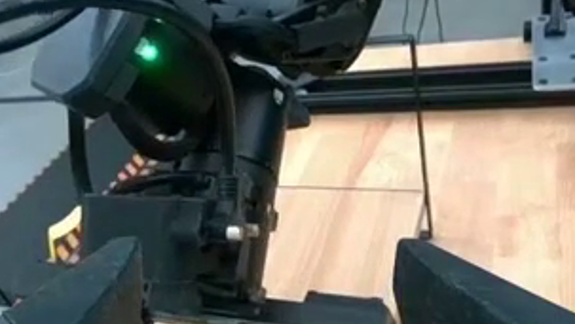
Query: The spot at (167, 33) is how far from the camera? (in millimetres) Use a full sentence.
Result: Seen from the camera, the spot at (167, 33) lies at a depth of 252 mm.
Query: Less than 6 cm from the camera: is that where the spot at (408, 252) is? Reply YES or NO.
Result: NO.
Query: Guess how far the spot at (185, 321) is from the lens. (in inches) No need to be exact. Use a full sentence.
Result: The spot at (185, 321) has a depth from the camera of 11 in.
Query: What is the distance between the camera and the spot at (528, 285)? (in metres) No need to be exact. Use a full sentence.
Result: The spot at (528, 285) appears at a camera distance of 0.47 m.
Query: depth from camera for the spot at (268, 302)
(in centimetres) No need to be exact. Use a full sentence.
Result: From the lens, the spot at (268, 302) is about 27 cm away.
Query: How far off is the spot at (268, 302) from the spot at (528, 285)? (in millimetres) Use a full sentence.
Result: A straight line from the spot at (528, 285) to the spot at (268, 302) would be 277 mm long.
